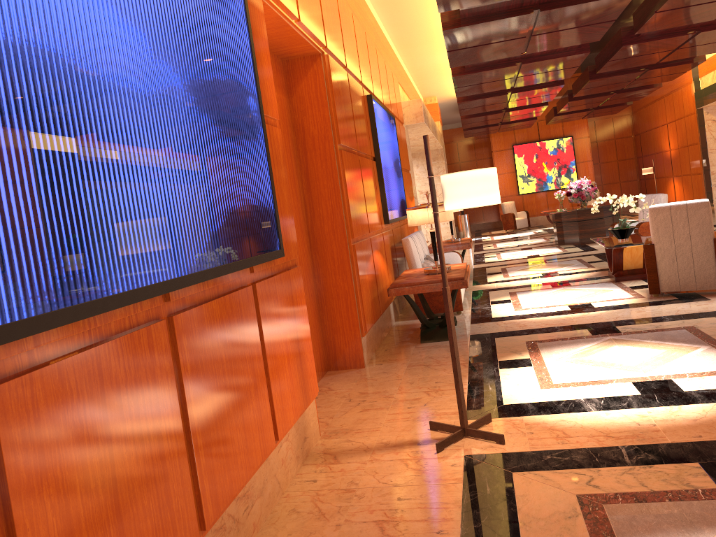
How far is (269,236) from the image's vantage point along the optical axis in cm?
299

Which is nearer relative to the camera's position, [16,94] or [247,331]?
[16,94]

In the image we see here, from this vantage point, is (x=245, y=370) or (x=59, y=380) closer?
(x=59, y=380)

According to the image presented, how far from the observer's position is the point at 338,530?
8.48ft

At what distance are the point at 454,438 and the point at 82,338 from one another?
2240 millimetres

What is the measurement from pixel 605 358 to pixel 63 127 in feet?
13.3

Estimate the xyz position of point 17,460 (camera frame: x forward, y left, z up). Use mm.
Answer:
(1352, 744, -473)

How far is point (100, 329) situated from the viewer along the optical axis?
5.69 feet

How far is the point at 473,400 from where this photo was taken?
157 inches

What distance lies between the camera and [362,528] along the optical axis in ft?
8.42

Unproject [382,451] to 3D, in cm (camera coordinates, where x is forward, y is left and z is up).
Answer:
(336, -13, -113)

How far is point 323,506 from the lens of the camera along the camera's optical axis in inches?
111

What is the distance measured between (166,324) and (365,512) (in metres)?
1.28

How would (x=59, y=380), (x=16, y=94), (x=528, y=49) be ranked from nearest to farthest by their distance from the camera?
(x=16, y=94) → (x=59, y=380) → (x=528, y=49)

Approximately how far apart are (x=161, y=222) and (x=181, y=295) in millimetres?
306

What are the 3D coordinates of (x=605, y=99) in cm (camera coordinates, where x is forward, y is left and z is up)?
(1581, -633, 368)

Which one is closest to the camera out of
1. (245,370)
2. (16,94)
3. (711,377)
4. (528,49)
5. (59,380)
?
(16,94)

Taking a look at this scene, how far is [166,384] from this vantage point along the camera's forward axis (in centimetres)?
199

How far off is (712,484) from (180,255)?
229 cm

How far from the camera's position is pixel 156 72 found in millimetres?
2091

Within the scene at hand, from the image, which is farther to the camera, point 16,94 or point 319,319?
point 319,319

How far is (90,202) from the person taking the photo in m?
1.64

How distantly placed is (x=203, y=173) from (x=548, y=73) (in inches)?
392
